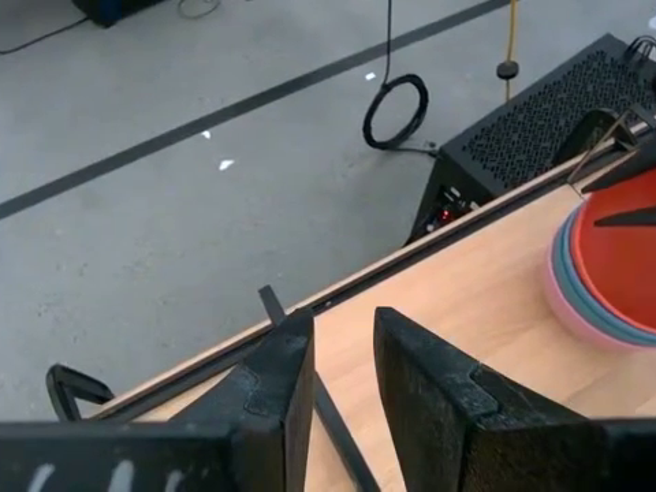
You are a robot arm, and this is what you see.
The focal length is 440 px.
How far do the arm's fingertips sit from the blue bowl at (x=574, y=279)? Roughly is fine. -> 357 mm.
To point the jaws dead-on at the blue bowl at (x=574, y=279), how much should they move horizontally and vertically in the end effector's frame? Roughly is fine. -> Right by 222 mm, down by 102 mm.
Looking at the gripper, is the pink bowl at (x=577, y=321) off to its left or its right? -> Right.
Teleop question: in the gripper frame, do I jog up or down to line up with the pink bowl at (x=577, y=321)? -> Down.
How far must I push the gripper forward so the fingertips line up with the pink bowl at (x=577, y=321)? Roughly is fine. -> 269 mm.
